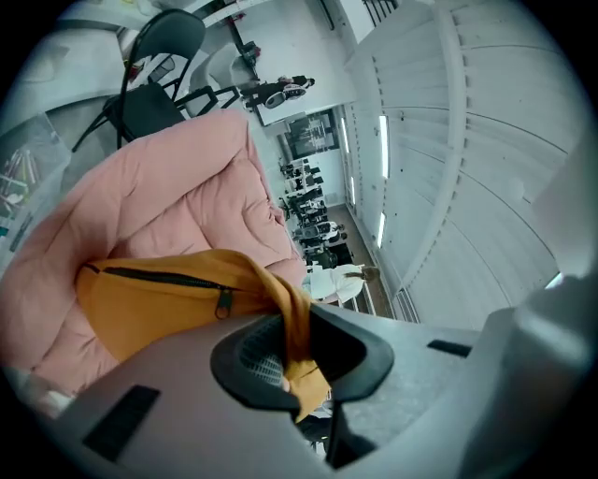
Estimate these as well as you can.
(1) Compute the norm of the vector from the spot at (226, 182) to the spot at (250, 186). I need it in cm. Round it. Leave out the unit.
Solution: 6
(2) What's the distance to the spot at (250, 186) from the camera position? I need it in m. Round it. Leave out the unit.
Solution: 0.36
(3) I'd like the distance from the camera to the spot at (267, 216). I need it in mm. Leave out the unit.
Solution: 426
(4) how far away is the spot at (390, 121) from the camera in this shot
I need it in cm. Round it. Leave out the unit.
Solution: 209
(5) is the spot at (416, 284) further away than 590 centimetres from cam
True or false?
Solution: False
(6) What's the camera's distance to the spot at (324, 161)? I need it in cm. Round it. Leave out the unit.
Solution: 443
